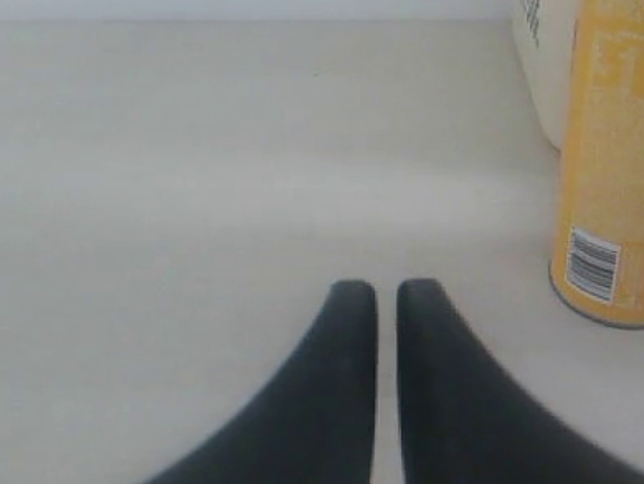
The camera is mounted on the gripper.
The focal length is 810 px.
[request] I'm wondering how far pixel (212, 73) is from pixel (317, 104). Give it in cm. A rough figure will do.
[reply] 10
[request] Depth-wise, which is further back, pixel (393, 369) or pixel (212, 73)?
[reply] pixel (212, 73)
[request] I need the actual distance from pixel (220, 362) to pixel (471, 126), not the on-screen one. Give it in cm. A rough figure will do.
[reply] 24
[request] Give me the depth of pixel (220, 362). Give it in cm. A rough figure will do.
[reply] 37
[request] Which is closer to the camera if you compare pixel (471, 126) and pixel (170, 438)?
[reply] pixel (170, 438)
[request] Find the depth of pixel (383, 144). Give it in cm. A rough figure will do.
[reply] 50
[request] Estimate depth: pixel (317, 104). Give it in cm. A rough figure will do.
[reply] 55
